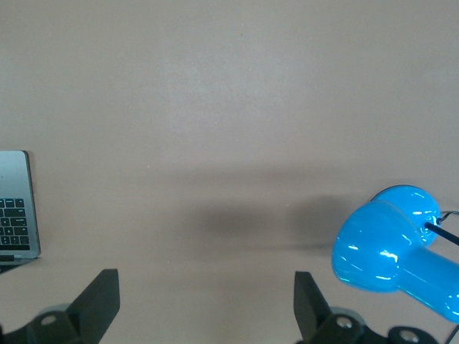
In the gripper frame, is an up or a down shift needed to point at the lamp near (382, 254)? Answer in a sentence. You'd move down.
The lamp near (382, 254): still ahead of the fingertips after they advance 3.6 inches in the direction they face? yes
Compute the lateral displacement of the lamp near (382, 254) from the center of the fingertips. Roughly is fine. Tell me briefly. Around 7 inches to the right.
